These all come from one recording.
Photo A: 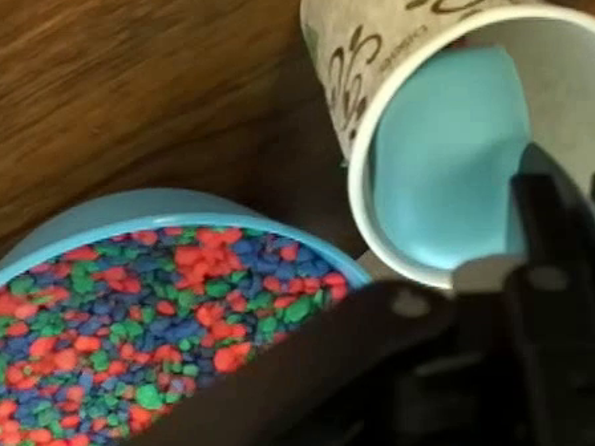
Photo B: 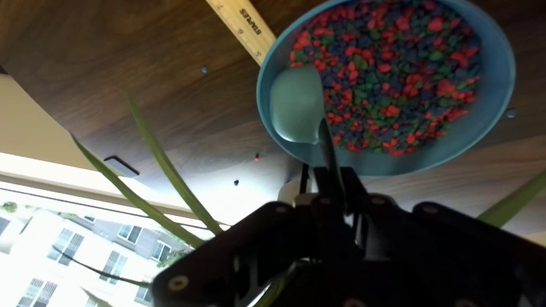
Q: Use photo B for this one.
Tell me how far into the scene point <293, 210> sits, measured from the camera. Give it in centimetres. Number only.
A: 12.0
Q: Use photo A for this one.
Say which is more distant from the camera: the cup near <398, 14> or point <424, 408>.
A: cup near <398, 14>
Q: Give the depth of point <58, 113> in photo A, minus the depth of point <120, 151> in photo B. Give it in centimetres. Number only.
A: -11.9
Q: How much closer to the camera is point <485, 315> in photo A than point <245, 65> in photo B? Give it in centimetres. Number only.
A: 17.5
